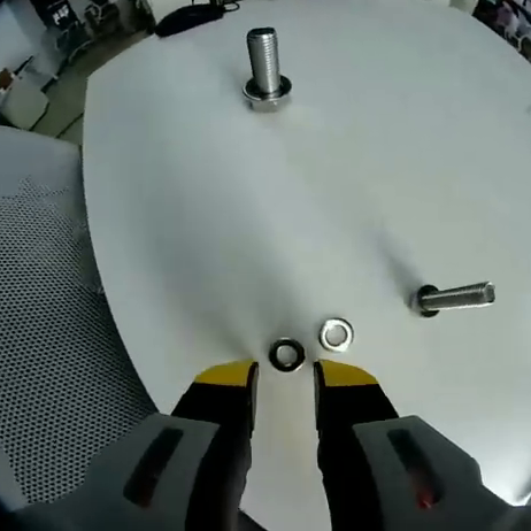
In this image, the depth of the washer near x=286, y=355 is roughly 0.123 meters.
The breadth of the washer near x=286, y=355 is about 0.018 meters.
